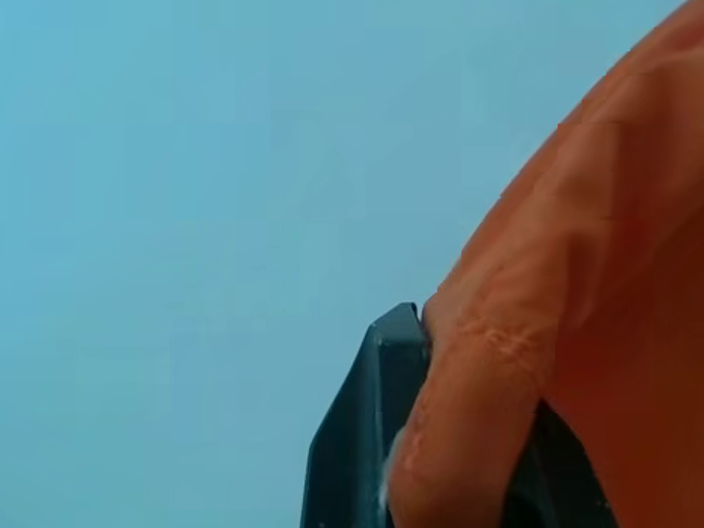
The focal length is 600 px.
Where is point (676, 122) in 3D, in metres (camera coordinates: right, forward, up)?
(0.041, 0.075, 0.018)

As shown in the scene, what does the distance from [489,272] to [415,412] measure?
0.060ft

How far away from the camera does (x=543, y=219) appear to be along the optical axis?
0.069 m

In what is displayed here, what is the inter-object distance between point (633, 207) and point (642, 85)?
0.053 ft

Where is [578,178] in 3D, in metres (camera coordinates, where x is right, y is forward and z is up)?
(0.027, 0.070, 0.010)

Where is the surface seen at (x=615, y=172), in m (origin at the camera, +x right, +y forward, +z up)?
(0.032, 0.071, 0.011)

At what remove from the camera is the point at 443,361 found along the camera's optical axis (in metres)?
0.065

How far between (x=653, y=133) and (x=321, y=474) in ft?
0.190

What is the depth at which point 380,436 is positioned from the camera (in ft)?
0.208

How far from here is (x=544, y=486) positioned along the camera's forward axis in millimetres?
62

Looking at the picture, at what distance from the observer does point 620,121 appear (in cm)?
7.3

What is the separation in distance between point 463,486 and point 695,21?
0.075 meters

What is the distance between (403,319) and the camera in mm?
82

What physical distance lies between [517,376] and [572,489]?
0.014m

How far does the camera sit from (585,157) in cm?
7.1

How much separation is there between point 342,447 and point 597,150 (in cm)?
4.6

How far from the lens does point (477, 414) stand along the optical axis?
2.38 inches

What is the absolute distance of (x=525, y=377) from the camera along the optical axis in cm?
6.2
